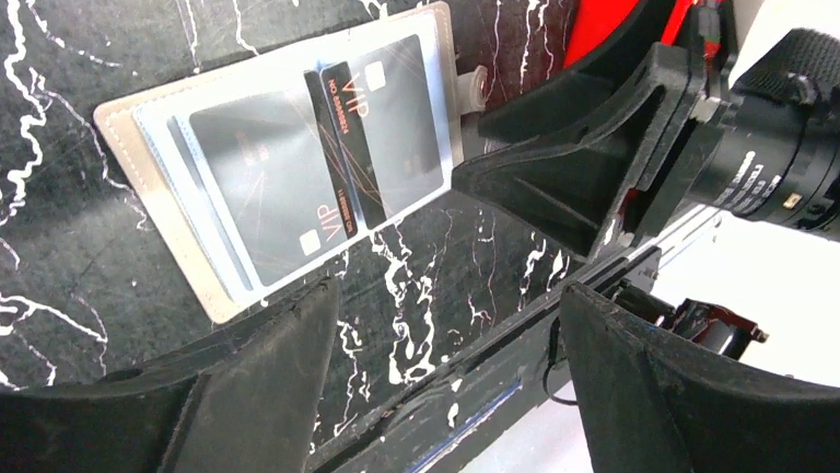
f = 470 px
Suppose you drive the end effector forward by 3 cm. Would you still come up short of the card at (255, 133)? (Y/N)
Y.

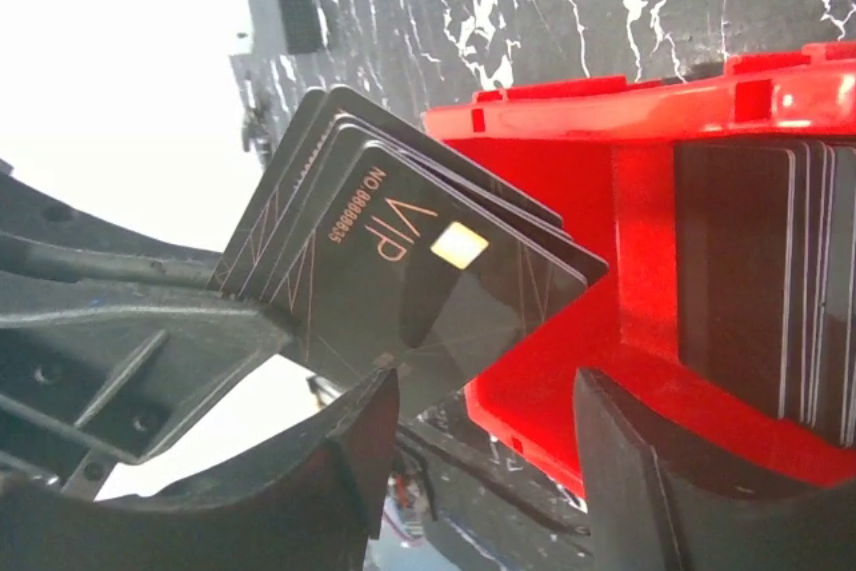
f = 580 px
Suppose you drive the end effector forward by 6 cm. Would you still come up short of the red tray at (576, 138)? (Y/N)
N.

